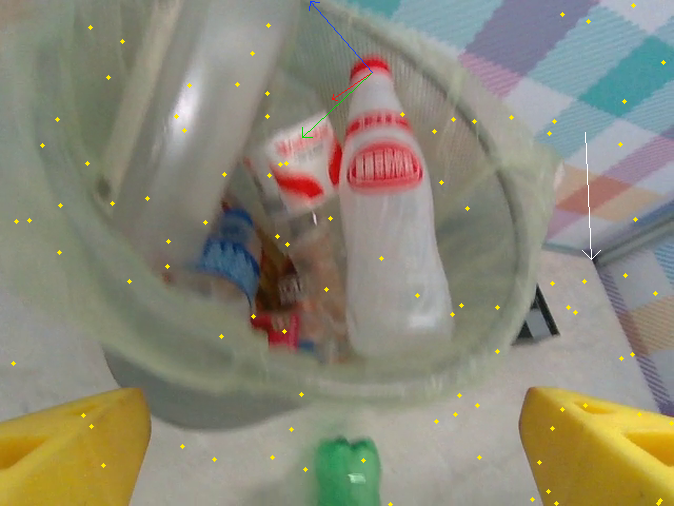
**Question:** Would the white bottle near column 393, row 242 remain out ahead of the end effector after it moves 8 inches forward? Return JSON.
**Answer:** {"value": false}

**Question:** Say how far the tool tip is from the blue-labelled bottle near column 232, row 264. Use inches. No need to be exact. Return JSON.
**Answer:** {"value_in": 7}

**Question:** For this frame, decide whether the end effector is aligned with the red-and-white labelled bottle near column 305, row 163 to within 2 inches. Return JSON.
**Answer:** {"value": true}

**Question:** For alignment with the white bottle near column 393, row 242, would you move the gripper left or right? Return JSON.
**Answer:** {"value": "right"}

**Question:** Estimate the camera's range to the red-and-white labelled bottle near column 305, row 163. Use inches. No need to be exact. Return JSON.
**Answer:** {"value_in": 10}

